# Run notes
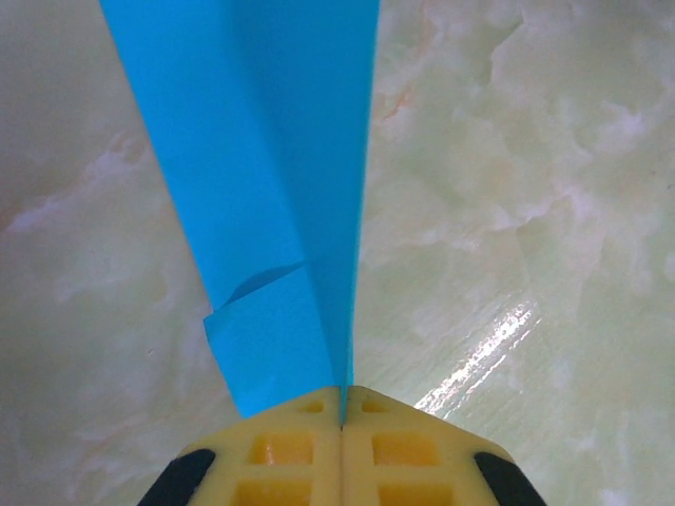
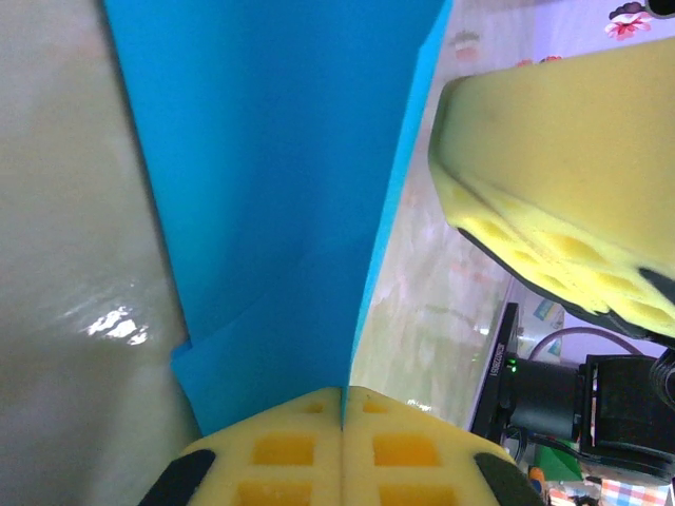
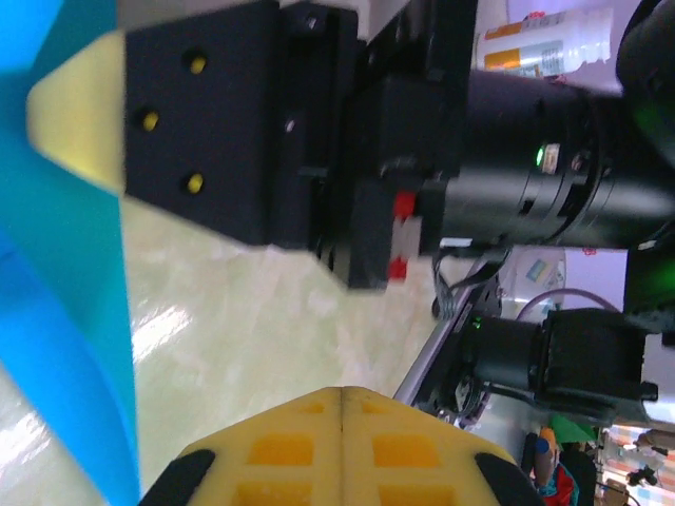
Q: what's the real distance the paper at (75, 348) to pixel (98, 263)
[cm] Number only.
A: 2.7
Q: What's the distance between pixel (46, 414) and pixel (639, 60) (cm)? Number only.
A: 19.0
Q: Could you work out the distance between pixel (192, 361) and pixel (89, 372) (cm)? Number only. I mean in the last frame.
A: 3.8
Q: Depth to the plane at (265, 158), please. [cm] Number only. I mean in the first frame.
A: 12.2
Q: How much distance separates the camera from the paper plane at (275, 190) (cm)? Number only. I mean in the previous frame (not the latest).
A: 5.9
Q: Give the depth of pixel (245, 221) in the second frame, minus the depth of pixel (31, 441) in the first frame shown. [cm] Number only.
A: -4.6
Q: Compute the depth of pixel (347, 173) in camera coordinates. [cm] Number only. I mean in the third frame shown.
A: 9.5
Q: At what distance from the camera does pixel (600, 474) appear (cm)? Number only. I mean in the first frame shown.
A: 13.3
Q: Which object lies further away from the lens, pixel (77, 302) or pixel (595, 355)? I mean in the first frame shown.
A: pixel (595, 355)
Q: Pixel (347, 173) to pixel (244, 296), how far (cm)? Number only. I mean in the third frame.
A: 10.2
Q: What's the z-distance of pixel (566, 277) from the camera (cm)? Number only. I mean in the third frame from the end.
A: 13.7
